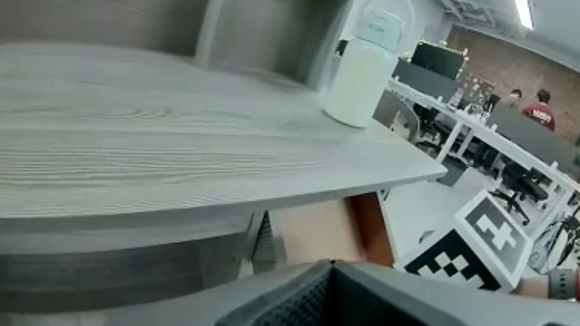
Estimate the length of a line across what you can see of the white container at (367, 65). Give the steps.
Real span ~ 7.8 cm
Edges: (345, 47), (394, 67)
Span in the image = sqrt((394 - 345)**2 + (67 - 47)**2) = 53 px
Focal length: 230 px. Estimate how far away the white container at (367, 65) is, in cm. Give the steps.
Distance = focal length * real span / span in the image = 230 * 7.8 / 53 = 33.8 cm
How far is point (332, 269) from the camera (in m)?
0.10
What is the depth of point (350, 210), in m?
0.37
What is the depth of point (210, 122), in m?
0.21
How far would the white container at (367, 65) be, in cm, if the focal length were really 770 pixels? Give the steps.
Distance = focal length * real span / span in the image = 770 * 7.8 / 53 = 113.3 cm
